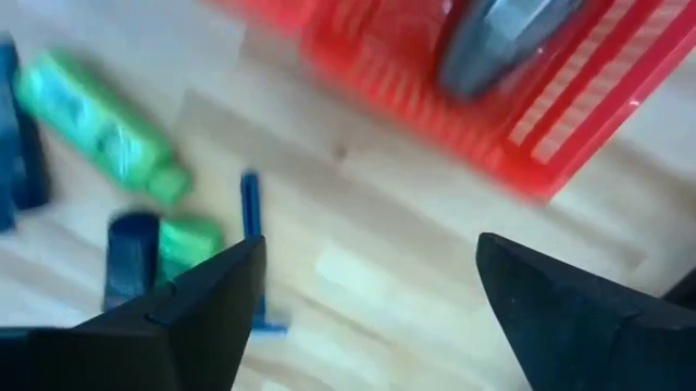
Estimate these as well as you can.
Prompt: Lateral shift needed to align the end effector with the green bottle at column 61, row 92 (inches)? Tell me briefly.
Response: About 6.2 in to the left, I think.

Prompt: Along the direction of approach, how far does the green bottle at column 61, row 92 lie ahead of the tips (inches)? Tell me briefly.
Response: Roughly 3.6 in.

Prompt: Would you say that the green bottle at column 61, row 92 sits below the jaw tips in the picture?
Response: No.

